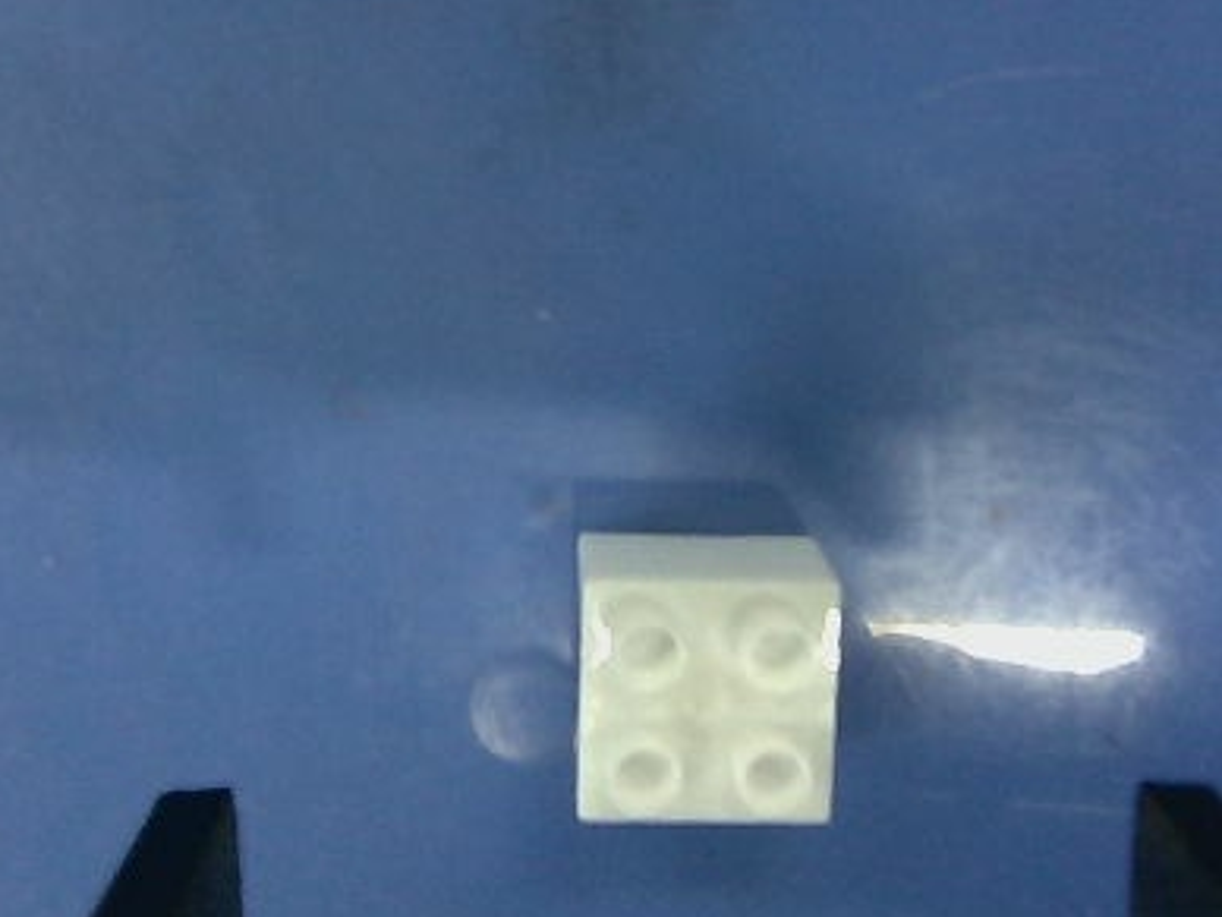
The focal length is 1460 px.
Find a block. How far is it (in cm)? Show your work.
Pixel: (713, 634)
Edge pixels: (706, 819), (711, 536)
Apparent size = √((711 − 706)² + (819 − 536)²) = 283 px
True size ≈ 3.7 cm
Depth = focal length × true size ÷ apparent size = 1460 × 3.7 ÷ 283 = 19.1 cm
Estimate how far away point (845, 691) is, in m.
0.209
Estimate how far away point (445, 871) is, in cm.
21.2
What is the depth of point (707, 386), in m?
0.201
